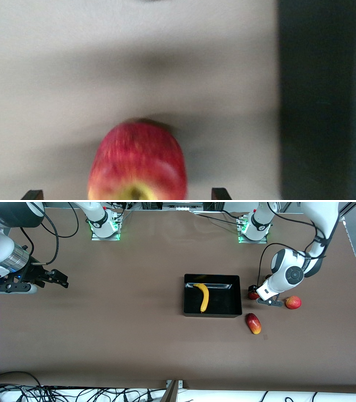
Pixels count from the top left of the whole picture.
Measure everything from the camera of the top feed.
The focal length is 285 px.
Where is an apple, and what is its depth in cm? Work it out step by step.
Pixel: (138, 178)
Endpoints: (90, 168), (186, 192)
Apparent size = √((186 - 90)² + (192 - 168)²) = 99 px
True size ≈ 6.3 cm
Distance from the camera = focal length · true size / apparent size = 285 · 6.3 / 99 = 18.1 cm
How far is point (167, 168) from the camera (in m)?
0.17
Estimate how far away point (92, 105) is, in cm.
22.2
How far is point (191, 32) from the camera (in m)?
0.21
